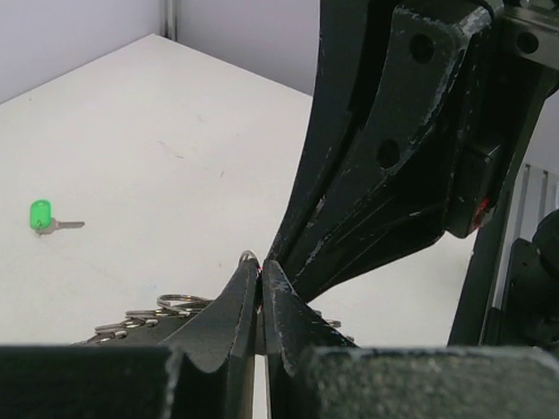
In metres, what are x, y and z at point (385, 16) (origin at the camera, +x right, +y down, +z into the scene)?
(0.031, -0.057, 0.132)

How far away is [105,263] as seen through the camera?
478mm

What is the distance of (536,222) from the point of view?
65.3cm

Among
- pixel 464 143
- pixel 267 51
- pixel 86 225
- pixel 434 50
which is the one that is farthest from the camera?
pixel 267 51

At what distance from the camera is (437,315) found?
0.505 metres

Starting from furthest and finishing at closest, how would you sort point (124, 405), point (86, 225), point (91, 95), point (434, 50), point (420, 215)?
1. point (91, 95)
2. point (86, 225)
3. point (420, 215)
4. point (434, 50)
5. point (124, 405)

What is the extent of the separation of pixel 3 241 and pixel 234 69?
52.0 centimetres

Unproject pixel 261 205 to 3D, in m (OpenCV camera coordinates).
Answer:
(-0.025, -0.006, 0.583)

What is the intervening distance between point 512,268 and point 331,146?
0.500 meters

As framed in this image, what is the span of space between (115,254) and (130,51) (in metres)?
0.493

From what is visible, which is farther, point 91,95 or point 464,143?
point 91,95

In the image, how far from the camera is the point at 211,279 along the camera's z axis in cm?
48.6

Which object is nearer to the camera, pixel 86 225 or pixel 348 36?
pixel 348 36

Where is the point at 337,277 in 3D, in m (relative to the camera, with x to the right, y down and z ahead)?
(0.024, 0.028, 0.181)

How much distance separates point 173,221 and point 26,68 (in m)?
0.375

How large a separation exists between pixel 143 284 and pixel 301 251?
1.140ft

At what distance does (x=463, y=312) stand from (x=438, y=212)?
0.391 metres

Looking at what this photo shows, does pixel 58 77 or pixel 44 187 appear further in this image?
pixel 58 77

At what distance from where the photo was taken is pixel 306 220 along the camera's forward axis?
16.3 centimetres

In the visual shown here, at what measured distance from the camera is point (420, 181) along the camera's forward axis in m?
0.169

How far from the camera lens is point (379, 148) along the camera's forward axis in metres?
0.142

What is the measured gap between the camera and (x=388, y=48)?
129mm

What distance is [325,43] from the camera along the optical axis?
0.148m
